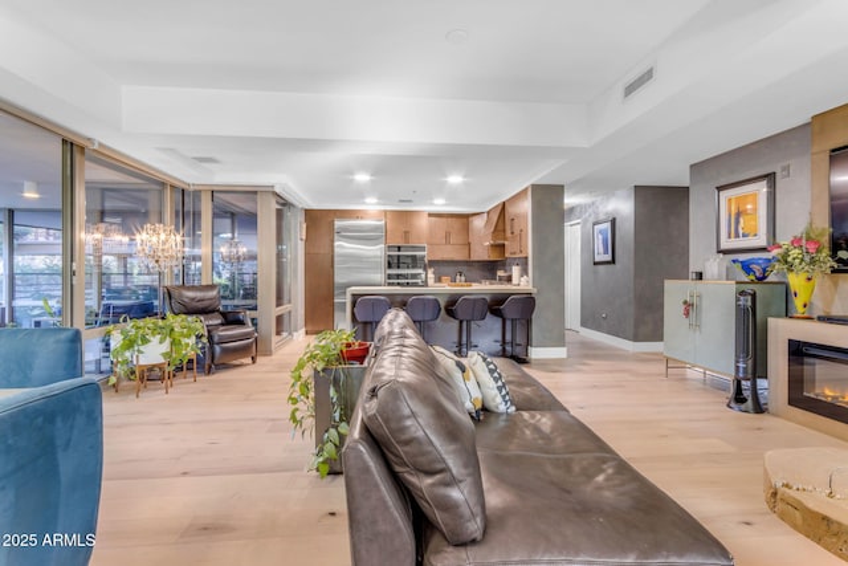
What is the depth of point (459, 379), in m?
2.026
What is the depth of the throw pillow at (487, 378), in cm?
210.4
